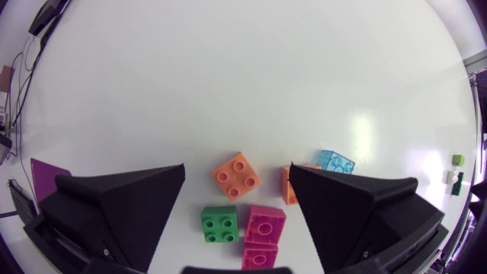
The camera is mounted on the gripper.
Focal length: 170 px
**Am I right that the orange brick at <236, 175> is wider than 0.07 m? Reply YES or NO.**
NO

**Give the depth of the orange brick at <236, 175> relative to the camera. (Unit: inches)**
about 5.5 in

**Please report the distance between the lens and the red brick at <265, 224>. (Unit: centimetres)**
about 13.4 cm

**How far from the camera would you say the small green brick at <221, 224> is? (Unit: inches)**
about 5.2 in

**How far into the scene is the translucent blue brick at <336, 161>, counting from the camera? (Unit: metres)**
about 0.134 m

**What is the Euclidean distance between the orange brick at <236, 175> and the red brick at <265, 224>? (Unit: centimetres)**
about 5.3 cm

